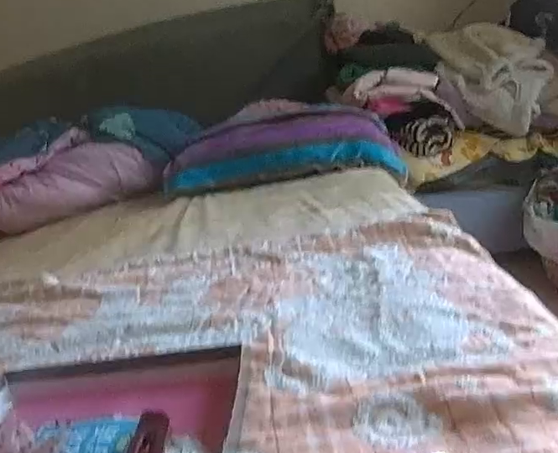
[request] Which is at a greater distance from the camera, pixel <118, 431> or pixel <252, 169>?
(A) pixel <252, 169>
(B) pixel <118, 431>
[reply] A
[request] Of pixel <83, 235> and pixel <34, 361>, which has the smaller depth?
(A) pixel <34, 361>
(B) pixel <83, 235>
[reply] A
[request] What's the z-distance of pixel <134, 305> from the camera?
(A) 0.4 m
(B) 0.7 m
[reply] B
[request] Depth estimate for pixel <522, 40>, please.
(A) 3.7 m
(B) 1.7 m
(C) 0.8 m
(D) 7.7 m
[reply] B
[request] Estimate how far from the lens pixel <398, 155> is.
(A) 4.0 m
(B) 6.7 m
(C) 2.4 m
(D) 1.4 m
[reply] D
